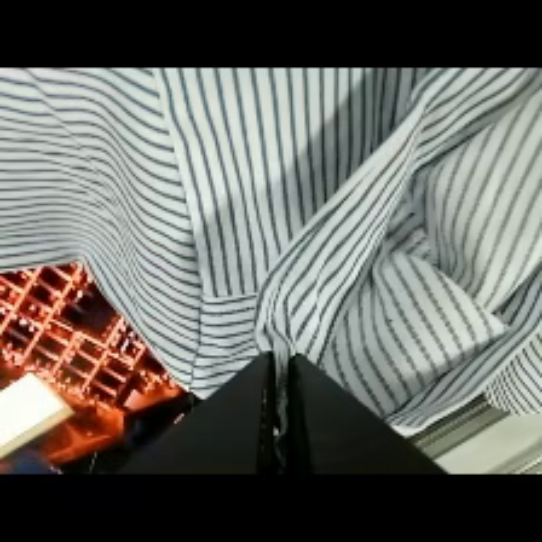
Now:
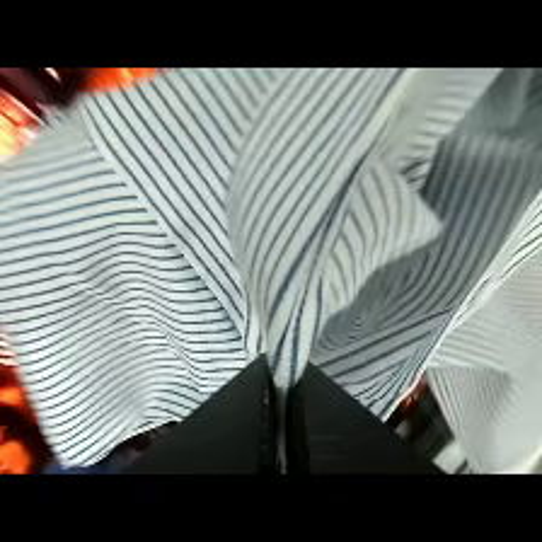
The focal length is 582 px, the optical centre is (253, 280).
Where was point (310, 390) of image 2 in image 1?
on the gripper
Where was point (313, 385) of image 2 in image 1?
on the gripper
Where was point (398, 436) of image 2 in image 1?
on the gripper
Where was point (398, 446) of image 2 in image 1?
on the gripper
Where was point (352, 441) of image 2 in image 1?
on the gripper
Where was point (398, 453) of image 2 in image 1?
on the gripper
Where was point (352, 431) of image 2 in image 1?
on the gripper
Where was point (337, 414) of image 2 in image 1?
on the gripper
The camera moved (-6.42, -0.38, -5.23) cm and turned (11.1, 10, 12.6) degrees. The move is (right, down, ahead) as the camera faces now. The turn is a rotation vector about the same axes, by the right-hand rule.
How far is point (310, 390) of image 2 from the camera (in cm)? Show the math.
Same point in image 1: it moves with the camera, so can't triangulate
Depth by eye ≈ 14.4 cm
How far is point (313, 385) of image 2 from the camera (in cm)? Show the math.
Same point in image 1: it moves with the camera, so can't triangulate
Depth by eye ≈ 14.6 cm
